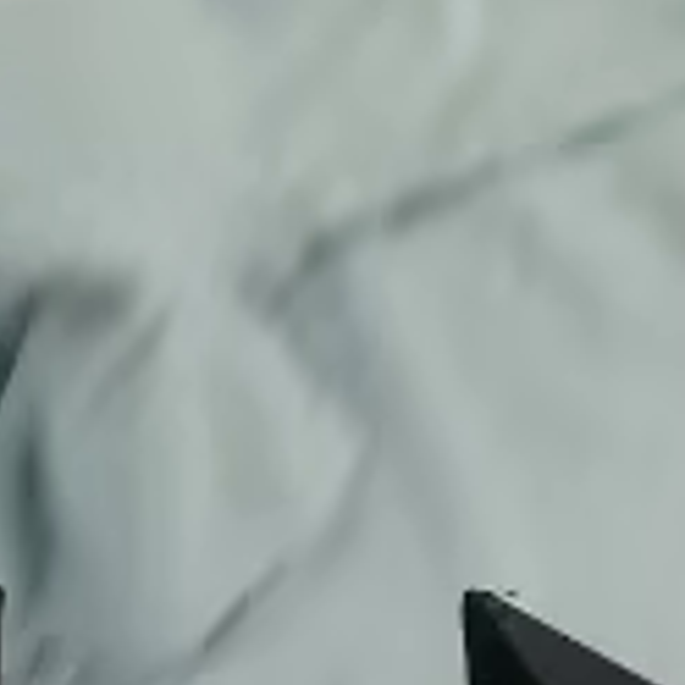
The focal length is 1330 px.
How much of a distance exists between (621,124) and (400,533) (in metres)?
0.13

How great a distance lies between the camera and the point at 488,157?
1.150 ft

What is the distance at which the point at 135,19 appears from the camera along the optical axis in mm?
305

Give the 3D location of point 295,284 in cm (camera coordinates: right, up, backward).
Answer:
(-1.1, 1.4, -32.5)

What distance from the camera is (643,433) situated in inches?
14.83

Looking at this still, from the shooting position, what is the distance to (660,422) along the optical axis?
1.244ft

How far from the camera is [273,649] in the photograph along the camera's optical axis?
327 mm

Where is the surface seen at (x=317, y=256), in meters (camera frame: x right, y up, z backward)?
(-0.006, 0.021, -0.328)

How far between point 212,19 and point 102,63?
0.03 m

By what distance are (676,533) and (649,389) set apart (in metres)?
0.04

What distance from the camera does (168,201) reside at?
12.18 inches

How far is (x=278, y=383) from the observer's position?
12.76 inches

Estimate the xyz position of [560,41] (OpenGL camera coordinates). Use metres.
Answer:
(0.057, 0.079, -0.360)

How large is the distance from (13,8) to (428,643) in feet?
0.62

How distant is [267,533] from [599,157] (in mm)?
137

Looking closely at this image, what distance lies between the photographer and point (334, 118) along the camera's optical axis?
0.33 meters

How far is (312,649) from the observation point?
33.2 cm
